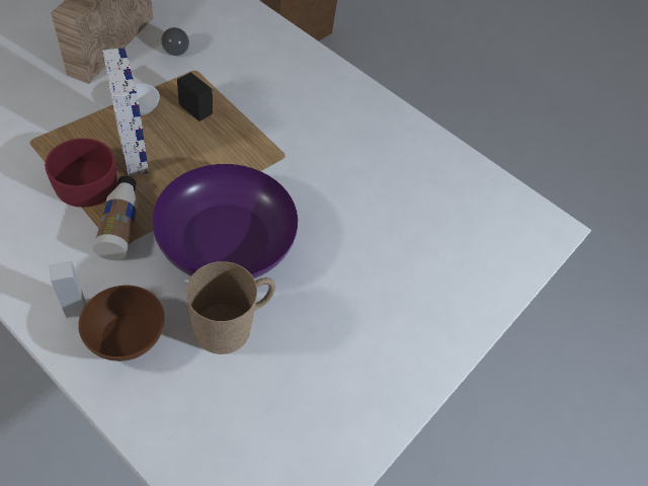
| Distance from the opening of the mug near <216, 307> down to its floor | 11 cm |
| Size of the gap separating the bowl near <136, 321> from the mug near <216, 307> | 4 cm |
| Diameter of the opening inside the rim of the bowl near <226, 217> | 23 cm |
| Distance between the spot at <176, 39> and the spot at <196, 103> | 19 cm |
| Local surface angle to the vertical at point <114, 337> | 90° |
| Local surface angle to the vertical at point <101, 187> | 2° |
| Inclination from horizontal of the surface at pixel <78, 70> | 90° |
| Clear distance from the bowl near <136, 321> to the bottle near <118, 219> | 8 cm |
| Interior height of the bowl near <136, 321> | 5 cm |
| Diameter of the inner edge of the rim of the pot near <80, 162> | 10 cm |
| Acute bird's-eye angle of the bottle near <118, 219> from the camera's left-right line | 89° |
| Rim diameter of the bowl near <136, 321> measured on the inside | 11 cm |
